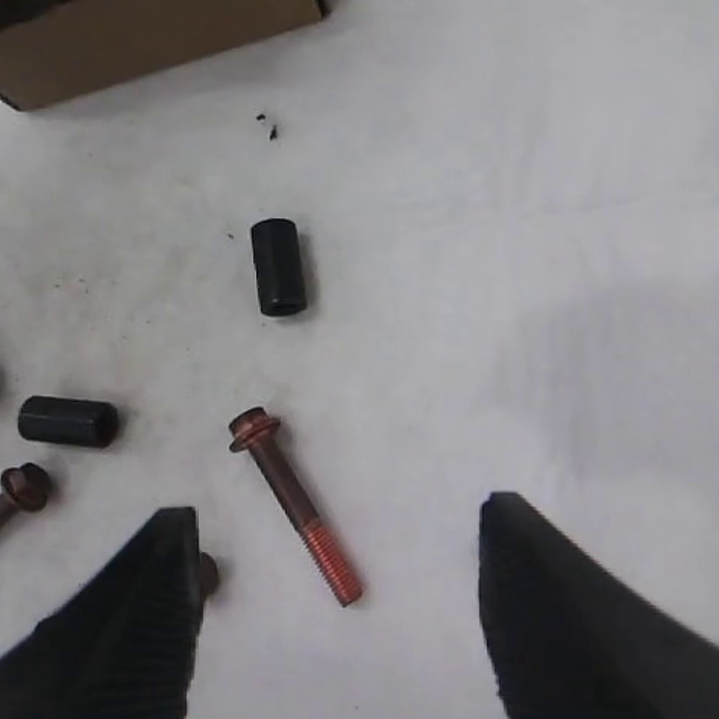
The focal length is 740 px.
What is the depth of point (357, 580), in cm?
24.4
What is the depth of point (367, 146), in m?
0.273
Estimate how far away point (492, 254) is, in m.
0.253
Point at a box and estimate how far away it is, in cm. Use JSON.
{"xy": [38, 50], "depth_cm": 29.3}
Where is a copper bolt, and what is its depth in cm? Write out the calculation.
Location: (254, 430)
Endpoints: (241, 415), (362, 585)
Size in the image = √((362 − 241)² + (585 − 415)²) = 209 px
Actual size ≈ 6.9 cm
Depth = focal length × actual size ÷ size in the image = 740 × 6.9 ÷ 209 = 24.4 cm
